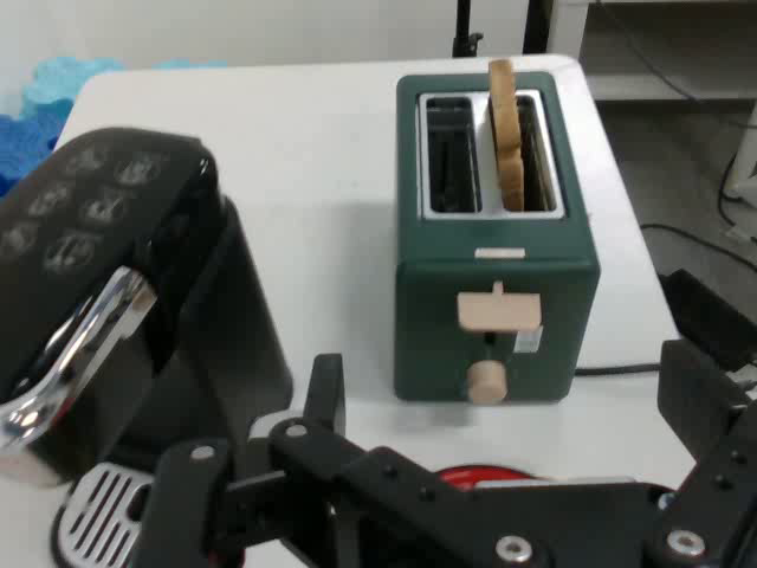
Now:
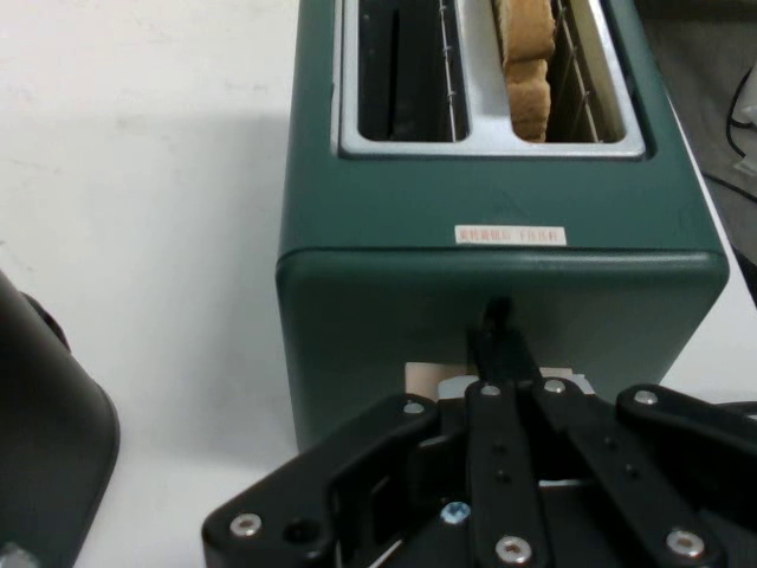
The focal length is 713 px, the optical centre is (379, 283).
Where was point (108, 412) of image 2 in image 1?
[287, 367]
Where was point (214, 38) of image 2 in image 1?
[322, 152]
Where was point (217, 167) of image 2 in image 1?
[331, 234]
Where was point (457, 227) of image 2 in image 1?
[476, 249]
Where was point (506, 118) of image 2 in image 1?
[500, 201]
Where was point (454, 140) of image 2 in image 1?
[476, 211]
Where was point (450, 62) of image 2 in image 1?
[474, 173]
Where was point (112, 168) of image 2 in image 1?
[266, 236]
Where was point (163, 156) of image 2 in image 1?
[297, 228]
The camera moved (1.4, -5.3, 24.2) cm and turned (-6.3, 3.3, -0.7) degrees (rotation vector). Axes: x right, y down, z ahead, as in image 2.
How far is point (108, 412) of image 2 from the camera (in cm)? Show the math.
Match in image 1: (287, 367)
Lens distortion: small
Corrected for the turn = (287, 367) rotated by (6.3, -3.3, 0.7) degrees = (245, 287)
Shift in x = 245 - 108 = 137 px
Pixels from centre = 245 - 379 = -134 px
Depth = (focal length × move right - pixels from centre × move ahead) / shift = (713 × 1.4 - (-134) × 24.2) / 137 = (998.2 - (-3242.8)) / 137 = 4241 / 137 = 31.0 cm
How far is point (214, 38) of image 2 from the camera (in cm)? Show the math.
Match in image 1: (322, 152)
Lens distortion: small
Corrected for the turn = (322, 152) rotated by (6.3, -3.3, 0.7) degrees = (280, 67)
Shift in x = 280 - 214 = 66 px
Pixels from centre = 280 - 379 = -99 px
Depth = (focal length × move right - pixels from centre × move ahead) / shift = (713 × 1.4 - (-99) × 24.2) / 66 = (998.2 - (-2395.8)) / 66 = 3394 / 66 = 51.4 cm
